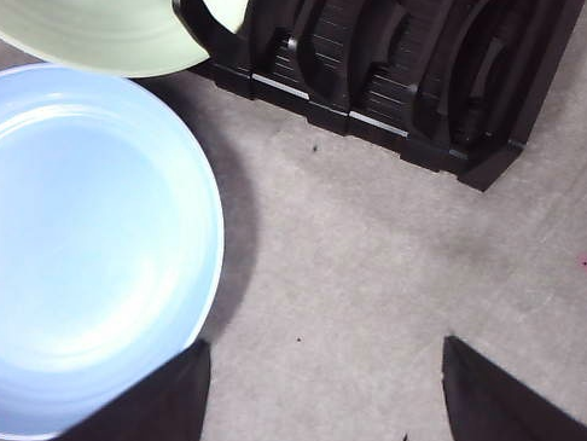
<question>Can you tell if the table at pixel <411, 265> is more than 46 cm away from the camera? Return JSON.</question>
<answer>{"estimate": false}</answer>
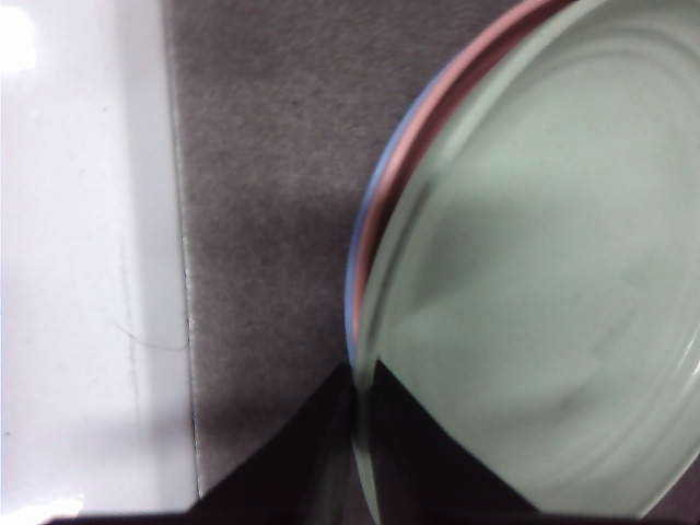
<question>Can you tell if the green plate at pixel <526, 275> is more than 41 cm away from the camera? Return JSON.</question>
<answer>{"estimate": false}</answer>
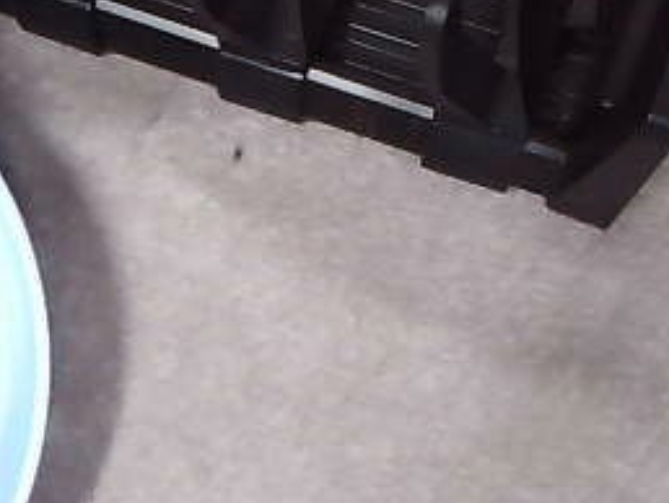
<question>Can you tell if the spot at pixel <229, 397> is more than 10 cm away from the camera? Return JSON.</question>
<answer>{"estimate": true}</answer>
